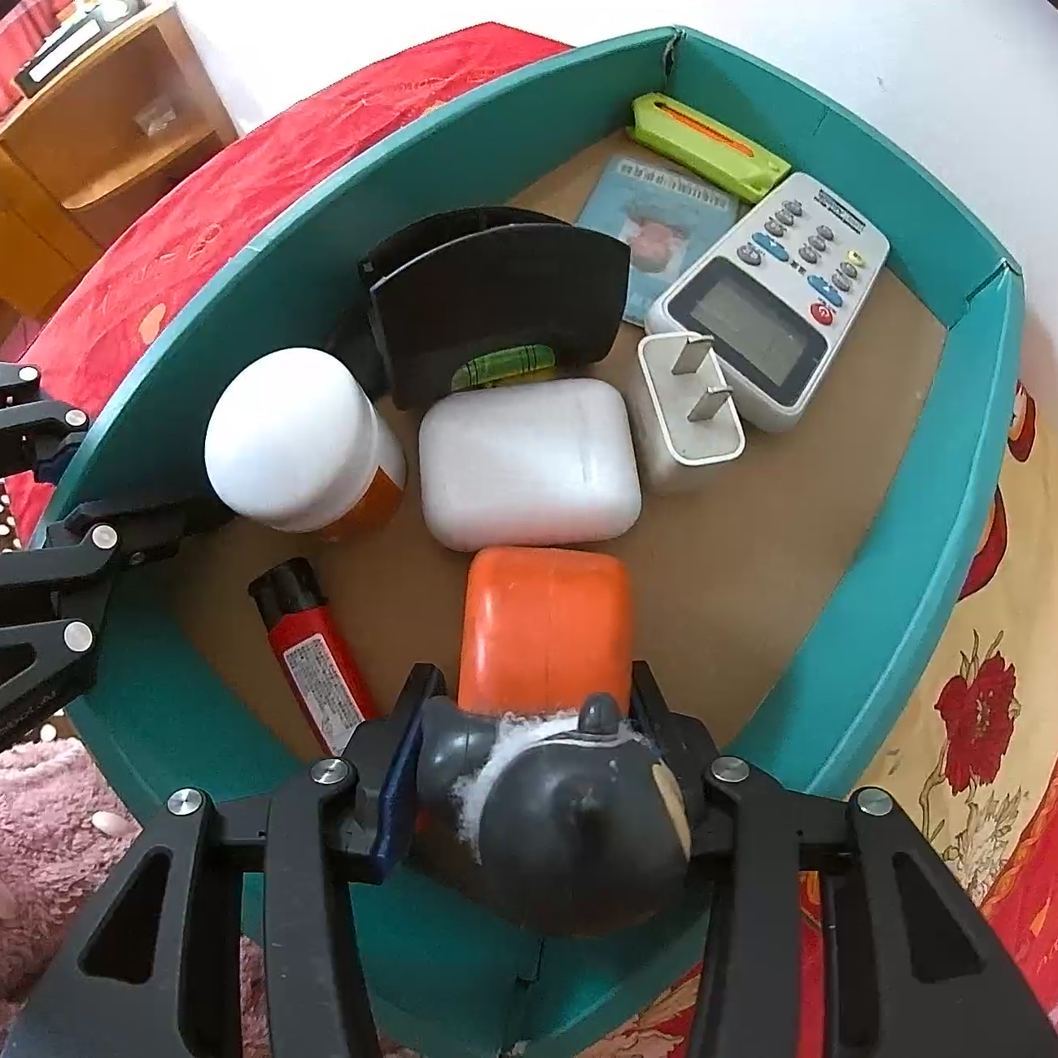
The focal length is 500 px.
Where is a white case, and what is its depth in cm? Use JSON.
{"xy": [529, 465], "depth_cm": 12.0}
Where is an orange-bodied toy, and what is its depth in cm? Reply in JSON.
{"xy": [545, 627], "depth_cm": 9.1}
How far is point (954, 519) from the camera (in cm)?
8.8
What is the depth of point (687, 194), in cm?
15.5
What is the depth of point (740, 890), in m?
0.050
